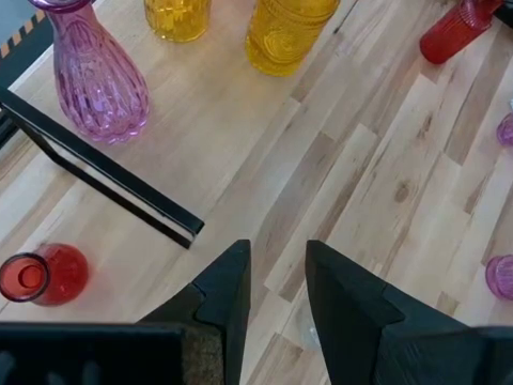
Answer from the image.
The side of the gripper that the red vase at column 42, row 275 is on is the left.
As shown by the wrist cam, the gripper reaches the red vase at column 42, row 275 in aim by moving down.
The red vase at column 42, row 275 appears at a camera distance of 31.3 centimeters.
